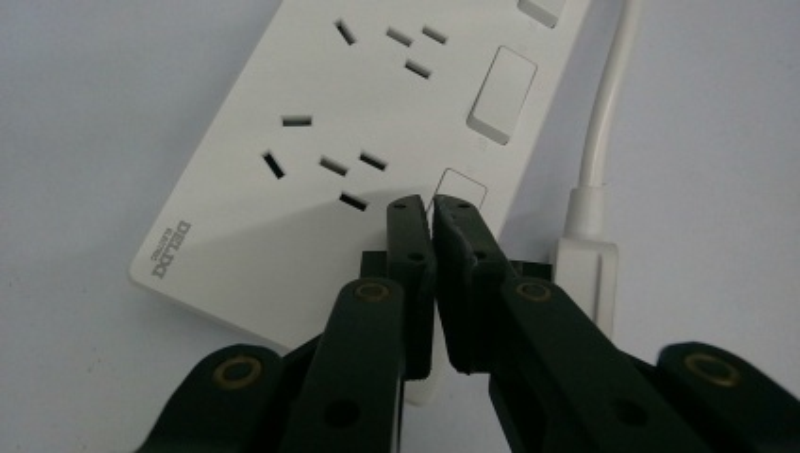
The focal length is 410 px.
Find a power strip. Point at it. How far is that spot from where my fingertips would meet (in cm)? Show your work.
Where the fingertips would meet: at (435, 253), depth ≈ 11.4 cm
Power strip: at (387, 104), depth ≈ 11.8 cm
Forward = object depth − fingertip depth = 11.8 − 11.4 = 0.4 cm
Right of the fingertips ≈ -1.3 cm
Down from the fingertips ≈ -4.3 cm
Straight-line distance = √(forward² + right² + down²) = √(0.4² + (-1.3)² + (-4.3)²) = 4.5 cm
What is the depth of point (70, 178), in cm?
12.1
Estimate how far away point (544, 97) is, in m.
0.129
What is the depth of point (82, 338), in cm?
11.7
